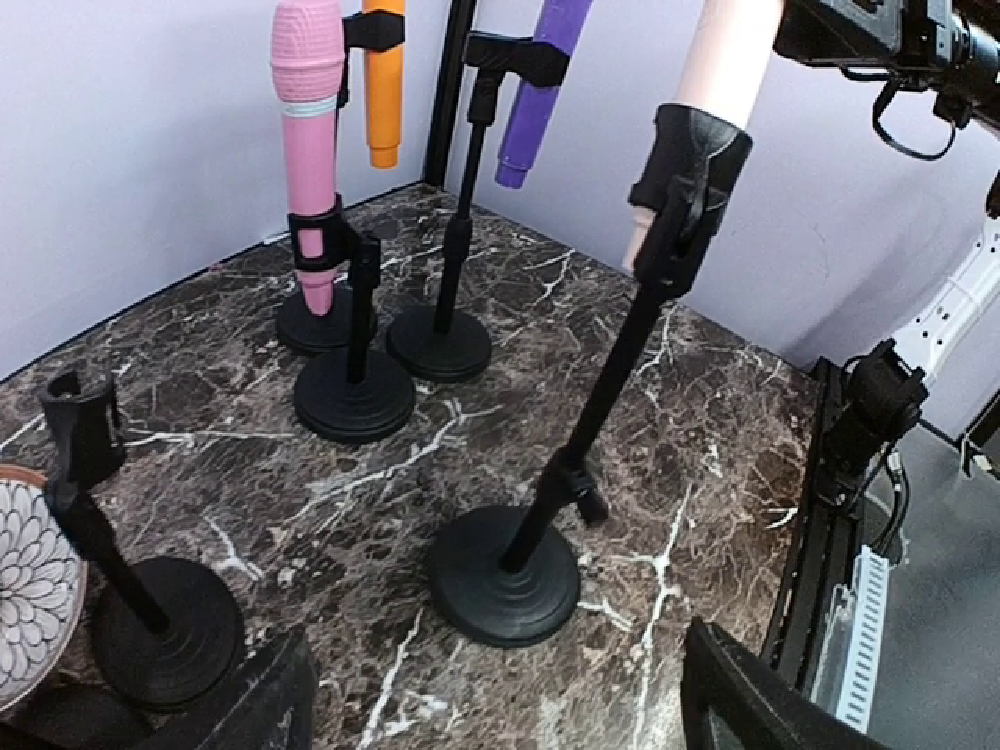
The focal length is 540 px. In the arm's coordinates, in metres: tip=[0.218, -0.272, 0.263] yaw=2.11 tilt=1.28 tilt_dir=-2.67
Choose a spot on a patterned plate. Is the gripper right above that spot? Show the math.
Patterned plate: pixel (42, 577)
Where the gripper would land: below the image
Offset right in the image ≈ -0.284 m
Offset up in the image ≈ 0.079 m
Image right, in the arm's axes = (cos(yaw), sin(yaw)) = (cos(2.11), sin(2.11)) = (-0.513, 0.858)
Image up, in the arm's axes = (-sin(yaw), cos(yaw)) = (-0.858, -0.513)
Move = offset right × image right + offset up × image up = -0.284 × (-0.513, 0.858) + 0.079 × (-0.858, -0.513) = (0.078, -0.284) m
Goal = tip + move = (0.218, -0.272) + (0.078, -0.284) = (0.296, -0.556) m
Distance to move = √(0.078² + (-0.284)²) = 0.295 m
Lined up (within 0.02 m)? 0.295 ≥ 0.02, so no
